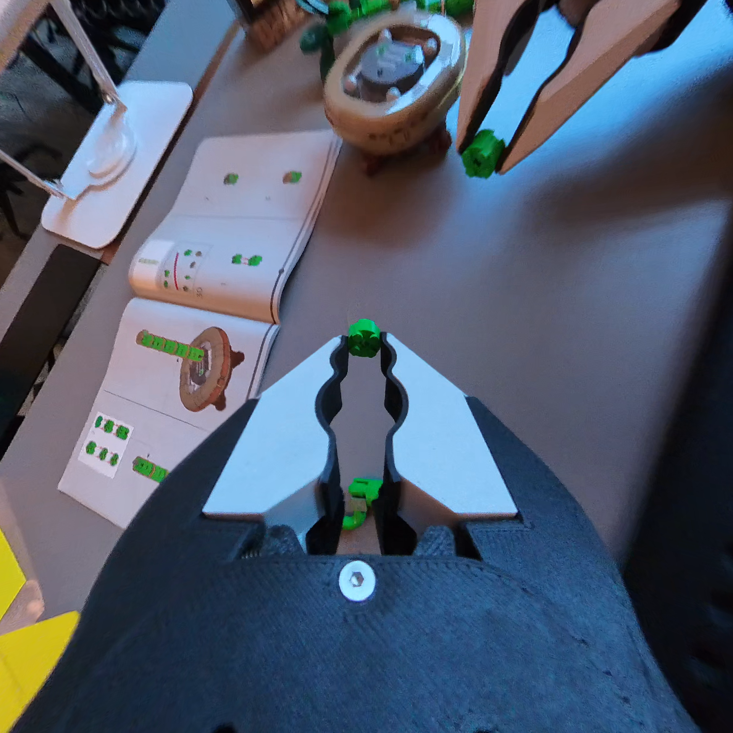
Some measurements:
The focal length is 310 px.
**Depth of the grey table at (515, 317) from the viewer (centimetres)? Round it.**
20 centimetres

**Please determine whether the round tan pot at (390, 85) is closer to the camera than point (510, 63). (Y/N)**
N

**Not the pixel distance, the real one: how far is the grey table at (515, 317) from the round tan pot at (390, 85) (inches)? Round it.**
7 inches

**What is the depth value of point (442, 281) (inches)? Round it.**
9 inches

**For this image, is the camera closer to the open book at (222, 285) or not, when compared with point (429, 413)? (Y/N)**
N

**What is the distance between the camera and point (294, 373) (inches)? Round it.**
4 inches

